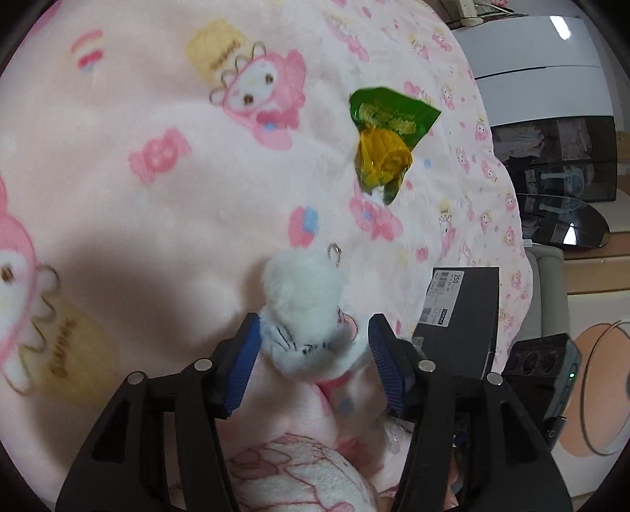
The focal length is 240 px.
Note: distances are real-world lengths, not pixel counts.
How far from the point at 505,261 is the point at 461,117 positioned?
1.939 feet

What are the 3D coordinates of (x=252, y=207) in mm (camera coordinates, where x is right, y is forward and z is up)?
(-35, 133, 28)

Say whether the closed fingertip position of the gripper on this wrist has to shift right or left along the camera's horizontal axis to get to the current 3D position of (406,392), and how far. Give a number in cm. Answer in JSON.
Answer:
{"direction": "right", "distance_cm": 3.0}

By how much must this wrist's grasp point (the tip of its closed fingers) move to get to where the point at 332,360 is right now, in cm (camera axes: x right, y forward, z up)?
(1.1, 0.1, -2.5)

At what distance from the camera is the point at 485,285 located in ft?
0.905

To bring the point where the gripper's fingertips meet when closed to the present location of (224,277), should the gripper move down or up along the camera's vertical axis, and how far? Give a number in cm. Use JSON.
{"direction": "up", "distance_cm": 2.5}

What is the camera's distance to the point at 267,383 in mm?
132

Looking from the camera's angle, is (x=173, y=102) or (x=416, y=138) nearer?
(x=173, y=102)

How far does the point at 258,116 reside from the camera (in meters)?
0.135

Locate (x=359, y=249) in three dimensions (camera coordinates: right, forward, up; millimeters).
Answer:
(38, 202, 7)

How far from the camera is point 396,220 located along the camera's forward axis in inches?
9.81

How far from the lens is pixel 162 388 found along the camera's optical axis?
63 mm

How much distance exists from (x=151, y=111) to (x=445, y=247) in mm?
418

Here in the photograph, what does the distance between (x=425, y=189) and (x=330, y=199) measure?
198 mm

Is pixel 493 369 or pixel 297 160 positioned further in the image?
pixel 493 369

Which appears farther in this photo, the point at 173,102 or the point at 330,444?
the point at 330,444

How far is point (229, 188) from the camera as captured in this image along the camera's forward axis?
0.121 m

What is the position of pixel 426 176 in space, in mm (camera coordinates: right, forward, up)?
(164, 315, 119)

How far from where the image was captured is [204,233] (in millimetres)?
112

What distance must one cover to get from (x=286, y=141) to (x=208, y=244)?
0.296 ft

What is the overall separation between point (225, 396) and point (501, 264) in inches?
40.76

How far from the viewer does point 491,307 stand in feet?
0.816

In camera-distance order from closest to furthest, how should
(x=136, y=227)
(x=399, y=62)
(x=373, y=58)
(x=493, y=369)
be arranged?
1. (x=136, y=227)
2. (x=373, y=58)
3. (x=399, y=62)
4. (x=493, y=369)

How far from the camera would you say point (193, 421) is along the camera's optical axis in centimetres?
5.1

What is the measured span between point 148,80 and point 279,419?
0.212 m

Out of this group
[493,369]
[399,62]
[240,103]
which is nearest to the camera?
[240,103]

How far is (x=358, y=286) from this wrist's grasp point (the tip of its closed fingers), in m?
0.074
